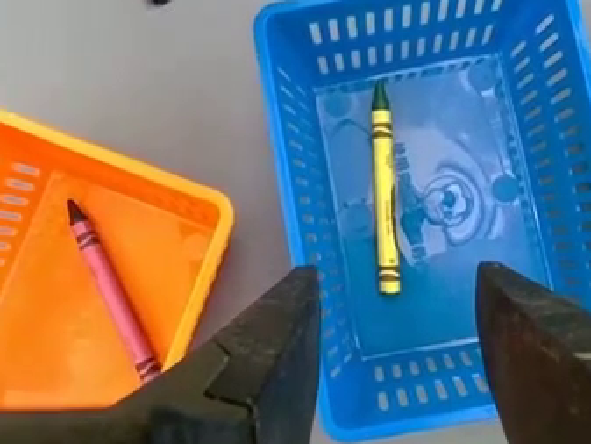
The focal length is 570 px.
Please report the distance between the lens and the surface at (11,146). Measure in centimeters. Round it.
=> 24 centimeters
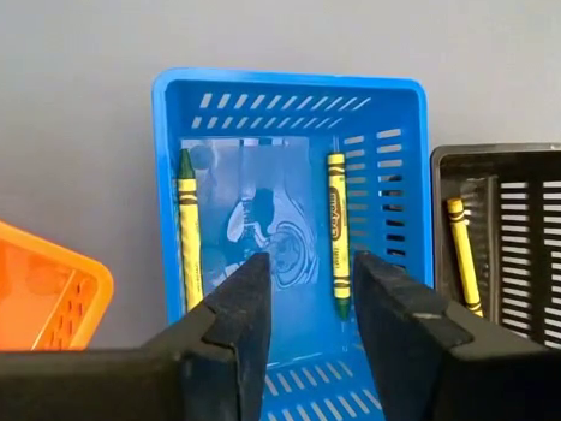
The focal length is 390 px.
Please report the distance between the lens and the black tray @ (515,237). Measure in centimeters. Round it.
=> 25 centimeters
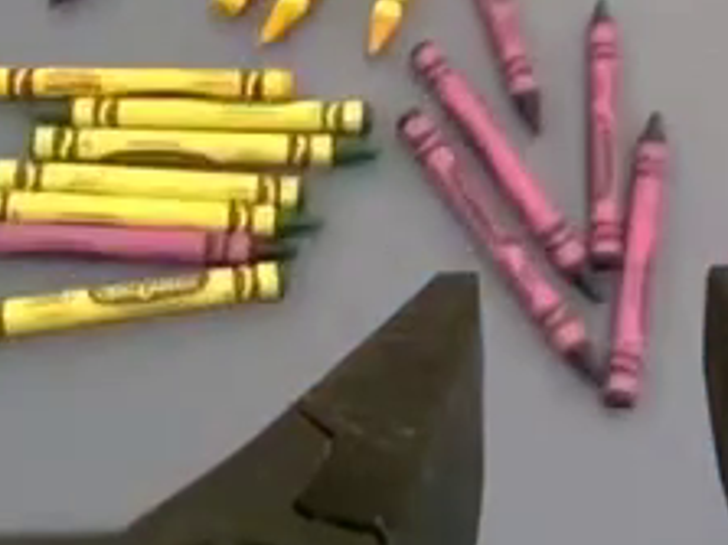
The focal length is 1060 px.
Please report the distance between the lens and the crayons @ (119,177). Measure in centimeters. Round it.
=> 28 centimeters
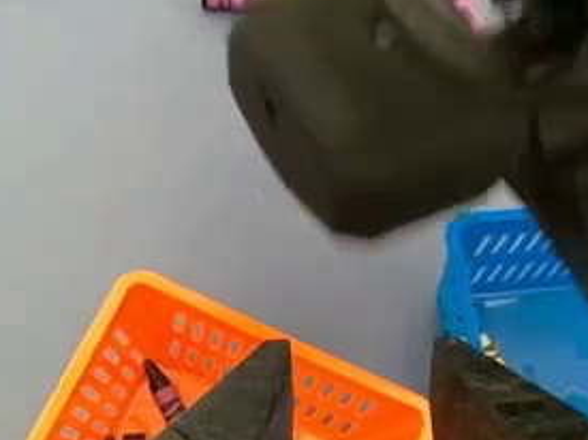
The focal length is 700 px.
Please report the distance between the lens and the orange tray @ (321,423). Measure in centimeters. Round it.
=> 26 centimeters
